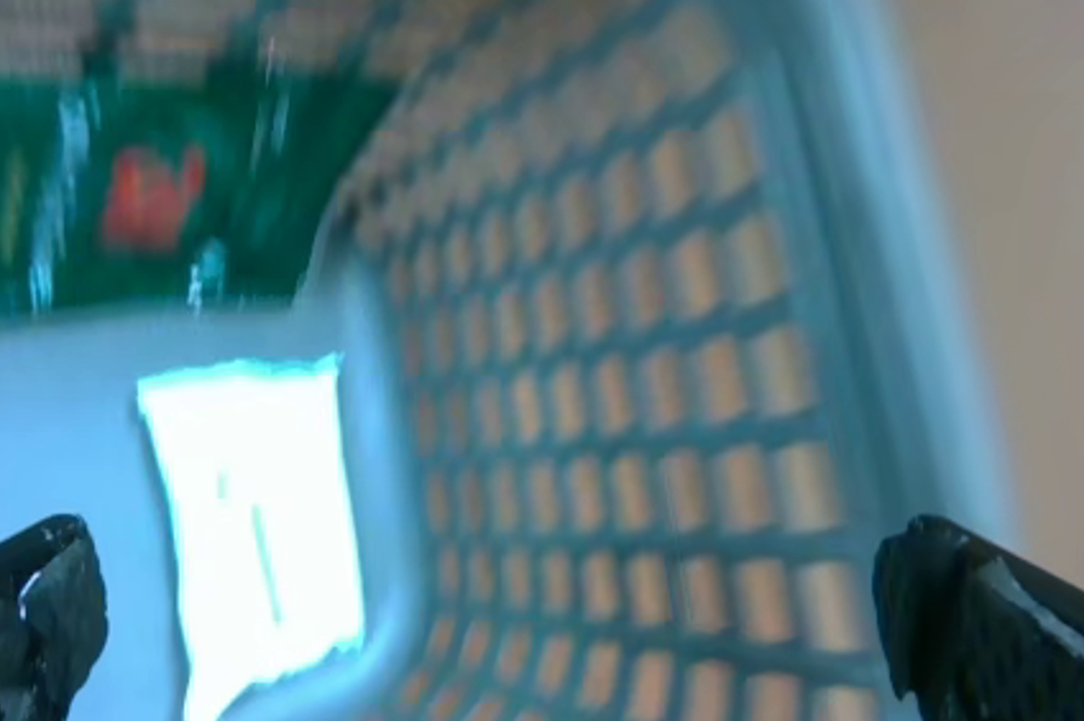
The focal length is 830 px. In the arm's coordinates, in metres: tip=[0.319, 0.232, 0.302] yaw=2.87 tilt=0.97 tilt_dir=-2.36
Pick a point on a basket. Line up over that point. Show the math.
Basket: pixel (681, 412)
Spot straight below the gripper: (57, 553)
Error right in the image ≈ 0.155 m
Error up in the image ≈ 0.047 m
Image right, in the arm's axes = (cos(yaw), sin(yaw)) = (cos(2.87), sin(2.87)) = (-0.963, 0.268)
Image up, in the arm's axes = (-sin(yaw), cos(yaw)) = (-0.268, -0.963)
Move = error right * image right + error up * image up = 0.155 * (-0.963, 0.268) + 0.047 * (-0.268, -0.963) = (-0.162, -0.004) m
New position = tip + move = (0.319, 0.232) + (-0.162, -0.004) = (0.157, 0.228) m
Length of the move = sqrt((-0.162)^2 + (-0.004)^2) = 0.162 m
Lined up before the move (within 0.02 m)? 0.162 >= 0.02, so no
